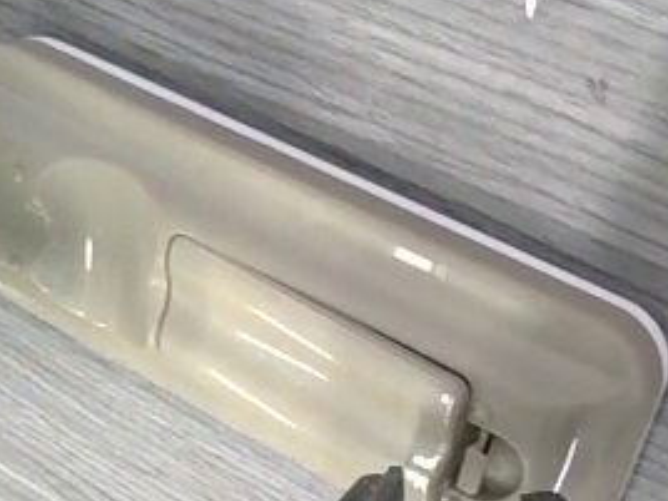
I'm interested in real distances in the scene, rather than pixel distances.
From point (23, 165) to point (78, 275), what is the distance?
0.82 inches

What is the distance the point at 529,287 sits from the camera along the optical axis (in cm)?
15.0

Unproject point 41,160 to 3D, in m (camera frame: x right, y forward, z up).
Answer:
(-0.048, 0.192, 0.014)

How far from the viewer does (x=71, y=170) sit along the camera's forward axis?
188 mm

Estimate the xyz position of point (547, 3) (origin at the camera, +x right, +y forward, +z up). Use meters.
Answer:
(0.030, 0.154, 0.034)

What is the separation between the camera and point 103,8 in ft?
0.663

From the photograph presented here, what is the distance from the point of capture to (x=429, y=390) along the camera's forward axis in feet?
0.505

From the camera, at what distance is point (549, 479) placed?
5.87 inches

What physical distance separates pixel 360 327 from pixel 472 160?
3.1cm

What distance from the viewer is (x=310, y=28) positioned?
17.8 cm

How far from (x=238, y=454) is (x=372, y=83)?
0.083 meters

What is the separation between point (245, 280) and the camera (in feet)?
0.561

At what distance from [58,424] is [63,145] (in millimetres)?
81

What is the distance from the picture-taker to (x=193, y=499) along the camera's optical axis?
0.227 meters

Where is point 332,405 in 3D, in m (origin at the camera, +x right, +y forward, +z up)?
(0.000, 0.165, -0.024)

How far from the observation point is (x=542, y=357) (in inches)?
5.80
